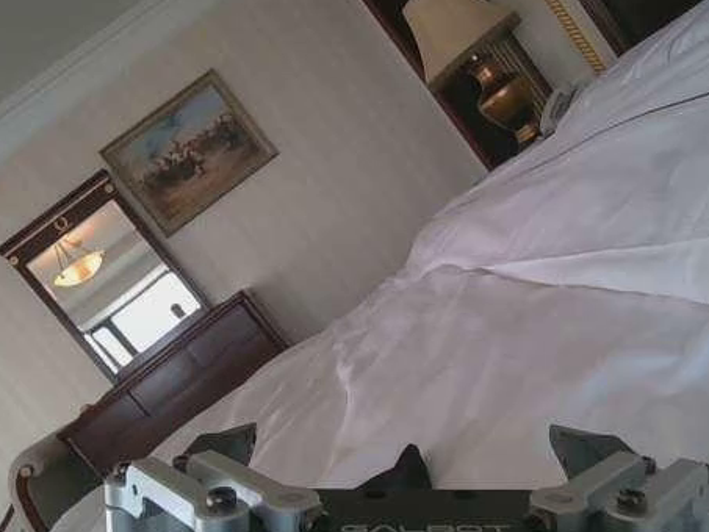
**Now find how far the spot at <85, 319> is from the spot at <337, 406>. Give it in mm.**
3142 mm

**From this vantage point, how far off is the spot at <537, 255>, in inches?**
22.8 in

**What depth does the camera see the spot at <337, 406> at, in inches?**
26.8 in

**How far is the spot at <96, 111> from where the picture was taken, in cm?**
351.3 cm

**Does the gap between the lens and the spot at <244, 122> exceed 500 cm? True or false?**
False

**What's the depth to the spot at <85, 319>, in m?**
3.449 m

